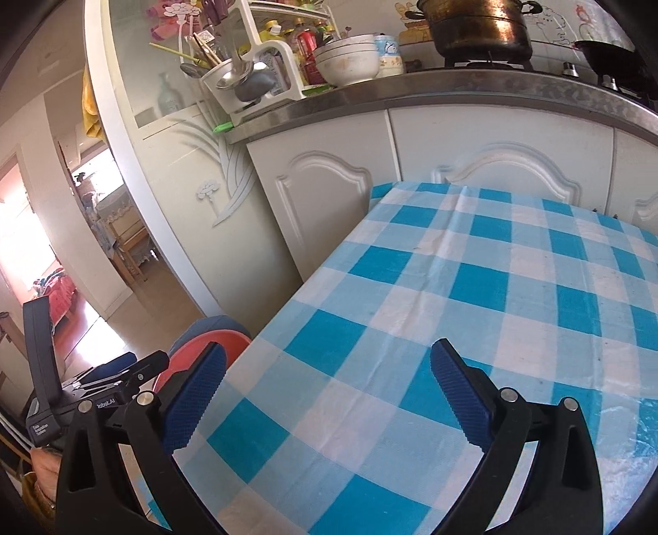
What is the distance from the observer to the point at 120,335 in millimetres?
1452

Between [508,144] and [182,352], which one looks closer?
[508,144]

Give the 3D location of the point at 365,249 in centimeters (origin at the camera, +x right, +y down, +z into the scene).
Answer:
(4.3, -2.9, 30.9)

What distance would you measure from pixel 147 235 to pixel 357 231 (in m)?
2.588

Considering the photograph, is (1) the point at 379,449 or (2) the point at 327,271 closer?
(1) the point at 379,449

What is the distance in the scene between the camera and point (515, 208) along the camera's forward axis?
29.6 centimetres

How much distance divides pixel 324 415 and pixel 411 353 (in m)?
0.082

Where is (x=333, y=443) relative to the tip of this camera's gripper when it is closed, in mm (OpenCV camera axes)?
(0, 81, 17)

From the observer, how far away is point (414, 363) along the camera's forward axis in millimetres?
179

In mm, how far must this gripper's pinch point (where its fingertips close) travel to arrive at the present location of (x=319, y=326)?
106

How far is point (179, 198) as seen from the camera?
0.561 metres

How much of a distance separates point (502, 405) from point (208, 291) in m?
0.711

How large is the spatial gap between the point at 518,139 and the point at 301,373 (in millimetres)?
436

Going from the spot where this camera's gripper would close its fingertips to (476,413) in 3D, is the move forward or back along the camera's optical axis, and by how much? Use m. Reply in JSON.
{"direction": "back", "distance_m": 0.063}

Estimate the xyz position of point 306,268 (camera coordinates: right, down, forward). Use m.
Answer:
(-0.079, -0.012, 0.819)

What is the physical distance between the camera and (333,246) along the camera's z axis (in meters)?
0.680

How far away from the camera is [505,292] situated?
0.200m

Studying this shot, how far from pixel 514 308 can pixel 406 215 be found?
0.686 feet

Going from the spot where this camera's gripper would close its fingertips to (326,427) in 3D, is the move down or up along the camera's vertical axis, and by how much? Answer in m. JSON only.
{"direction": "down", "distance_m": 0.074}

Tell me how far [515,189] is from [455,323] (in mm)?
304

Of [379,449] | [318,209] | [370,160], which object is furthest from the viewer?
[318,209]

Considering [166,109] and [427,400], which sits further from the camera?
[166,109]

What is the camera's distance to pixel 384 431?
0.145 m

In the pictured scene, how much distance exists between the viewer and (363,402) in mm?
166

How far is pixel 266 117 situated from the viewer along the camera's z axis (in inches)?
18.88

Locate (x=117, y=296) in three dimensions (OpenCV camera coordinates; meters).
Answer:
(-2.073, 0.236, 1.802)

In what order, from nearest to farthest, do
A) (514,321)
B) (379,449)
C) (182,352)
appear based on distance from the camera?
(379,449)
(514,321)
(182,352)
